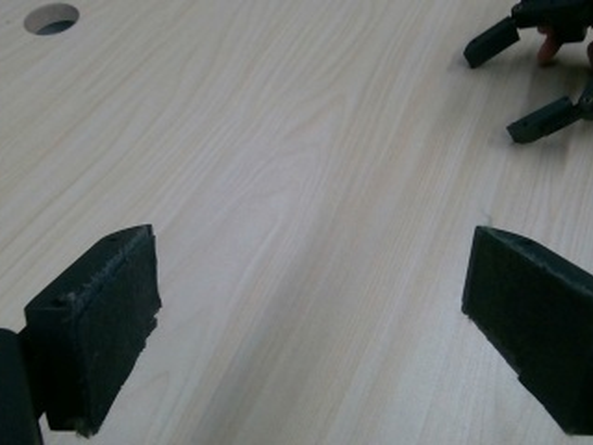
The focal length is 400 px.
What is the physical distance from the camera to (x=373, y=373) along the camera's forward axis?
21.9cm

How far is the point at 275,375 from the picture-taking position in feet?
0.708

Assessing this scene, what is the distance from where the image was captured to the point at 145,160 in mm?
283

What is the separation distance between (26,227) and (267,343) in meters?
0.174

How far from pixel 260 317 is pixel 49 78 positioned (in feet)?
0.884

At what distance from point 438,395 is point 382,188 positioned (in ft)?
0.438

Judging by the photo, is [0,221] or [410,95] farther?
[410,95]

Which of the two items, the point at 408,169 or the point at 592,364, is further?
the point at 408,169

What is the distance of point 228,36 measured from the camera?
356 millimetres

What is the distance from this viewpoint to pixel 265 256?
0.250 metres

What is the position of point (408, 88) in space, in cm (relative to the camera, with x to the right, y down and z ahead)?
(9.1, -11.0, 33.2)

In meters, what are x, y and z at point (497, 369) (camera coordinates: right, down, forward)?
(0.109, 0.080, 0.224)

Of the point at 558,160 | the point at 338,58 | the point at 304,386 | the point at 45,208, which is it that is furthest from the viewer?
the point at 338,58

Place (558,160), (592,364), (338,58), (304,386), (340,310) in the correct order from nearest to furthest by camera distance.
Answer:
1. (592,364)
2. (304,386)
3. (340,310)
4. (558,160)
5. (338,58)

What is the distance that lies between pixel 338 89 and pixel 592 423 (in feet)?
0.967

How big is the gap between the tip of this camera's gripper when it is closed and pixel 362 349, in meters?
0.132

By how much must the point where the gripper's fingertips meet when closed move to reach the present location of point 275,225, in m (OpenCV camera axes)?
(-0.018, -0.006, 0.148)

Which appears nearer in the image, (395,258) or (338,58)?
(395,258)

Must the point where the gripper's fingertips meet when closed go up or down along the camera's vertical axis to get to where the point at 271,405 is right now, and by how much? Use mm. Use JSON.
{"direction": "down", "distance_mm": 88}

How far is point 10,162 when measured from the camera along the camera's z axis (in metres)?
0.278

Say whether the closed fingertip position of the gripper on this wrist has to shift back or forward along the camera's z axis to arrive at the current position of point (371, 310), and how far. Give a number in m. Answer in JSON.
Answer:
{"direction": "forward", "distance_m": 0.123}

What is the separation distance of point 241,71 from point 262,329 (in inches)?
8.51

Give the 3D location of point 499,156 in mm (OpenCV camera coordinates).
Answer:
(148, -48, 301)

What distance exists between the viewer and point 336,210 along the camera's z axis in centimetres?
27.0

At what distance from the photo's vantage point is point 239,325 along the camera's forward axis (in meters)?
0.228

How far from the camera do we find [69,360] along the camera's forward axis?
0.203 feet

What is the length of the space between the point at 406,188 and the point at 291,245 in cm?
9.2
